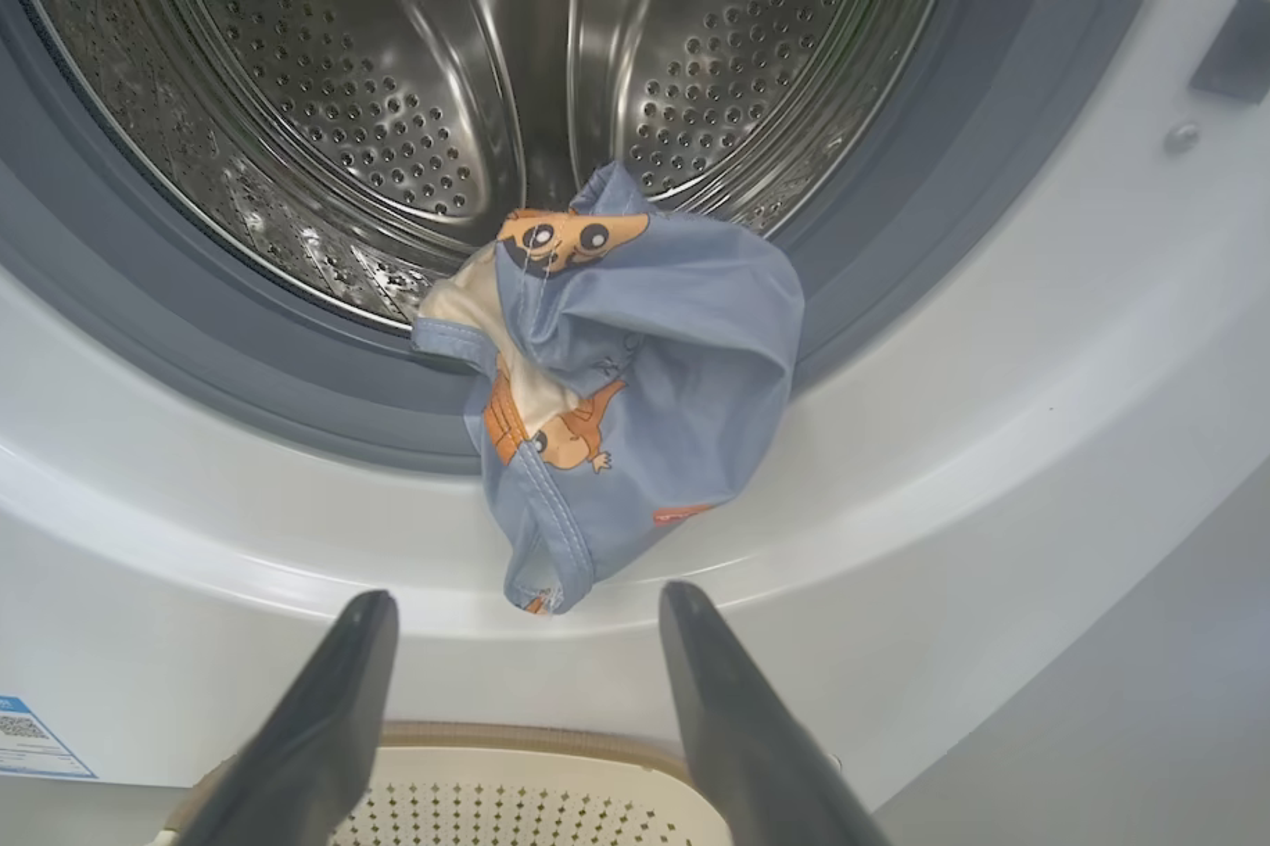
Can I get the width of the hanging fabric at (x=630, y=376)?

11.3 centimetres

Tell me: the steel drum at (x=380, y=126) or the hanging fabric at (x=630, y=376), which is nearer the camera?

the hanging fabric

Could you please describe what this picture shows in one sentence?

A blue cloth item with cartoon prints is draped over the rim of an open front-loading washing machine, with two dark gripper fingers and a cream perforated basket below it.

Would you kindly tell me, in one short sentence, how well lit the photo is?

The photo is well lit, with soft, even light.

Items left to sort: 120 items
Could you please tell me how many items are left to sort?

120 items

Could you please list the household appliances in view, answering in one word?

Washer

